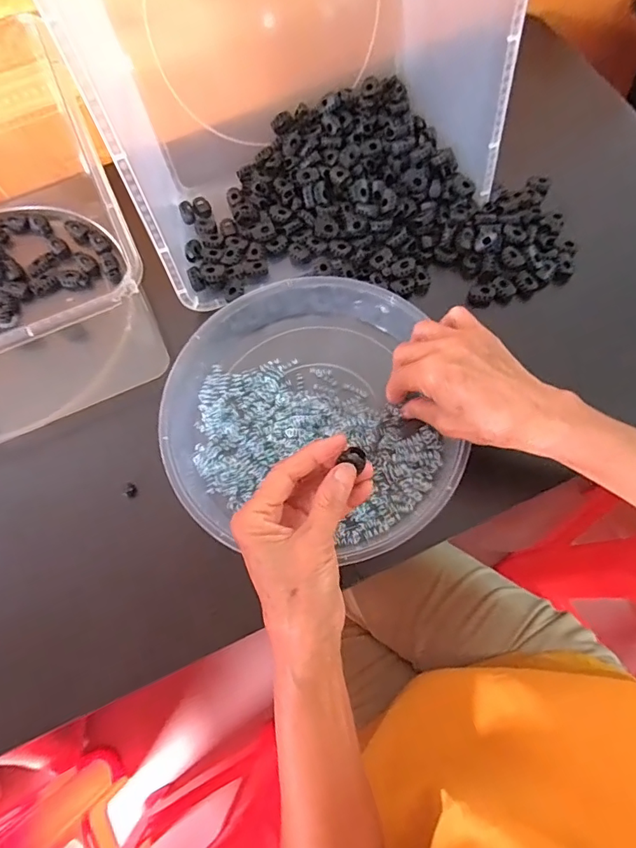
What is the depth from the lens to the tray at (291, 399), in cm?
40.4
